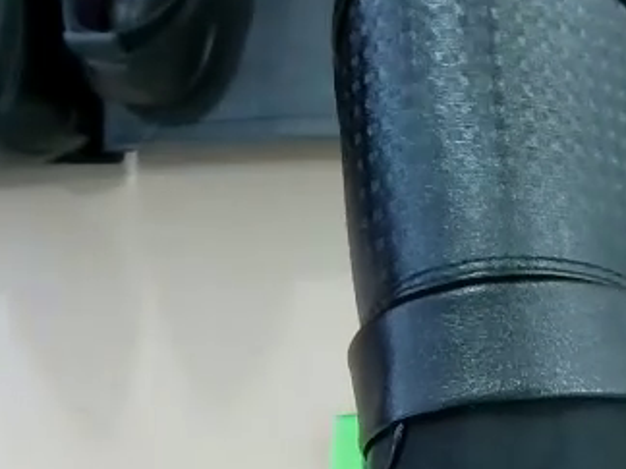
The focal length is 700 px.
Compute the depth of the surface at (x=323, y=188) in camera coordinates.
A) 194 mm
B) 882 mm
C) 414 mm
D) 91 mm
Answer: C
Compute the norm of the vector from the glossy black shoe at pixel (x=497, y=157) to the surface at (x=619, y=182).
Answer: 25 mm
The glossy black shoe at pixel (x=497, y=157) — depth?
A) 36 mm
B) 231 mm
C) 67 mm
D) 125 mm
Answer: D
Tell me the distance between the camera and the surface at (x=574, y=211).
A) 86 mm
B) 121 mm
C) 61 mm
D) 171 mm
Answer: B
Estimate the true distance between the dark stand at pixel (x=304, y=24) and the surface at (x=615, y=342).
A) 73 mm
B) 37 mm
C) 279 mm
D) 142 mm
Answer: C
Depth of the dark stand at pixel (x=304, y=24) from the viewer?
A) 1401 mm
B) 705 mm
C) 178 mm
D) 355 mm
Answer: D
Which has the larger depth value, the surface at (x=532, y=126) or the surface at (x=95, y=269)?
A) the surface at (x=532, y=126)
B) the surface at (x=95, y=269)
Answer: B
